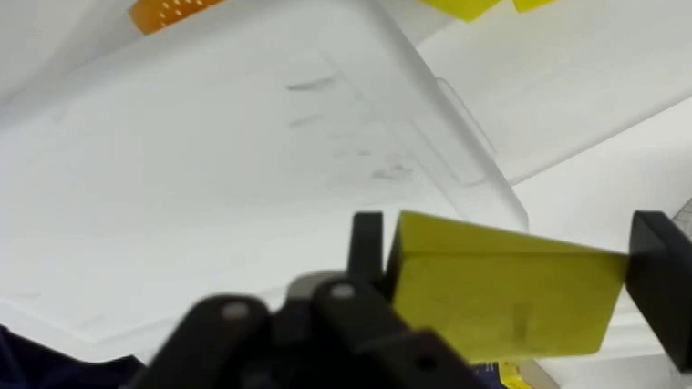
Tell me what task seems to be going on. A gripper seems to be moving a yellow-green block over a white tray.
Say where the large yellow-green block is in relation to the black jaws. The yellow-green block is between the black jaws.
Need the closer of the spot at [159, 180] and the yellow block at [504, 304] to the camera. The yellow block
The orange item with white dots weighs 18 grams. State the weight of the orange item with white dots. 18 grams
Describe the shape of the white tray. Rectangular with rounded corners
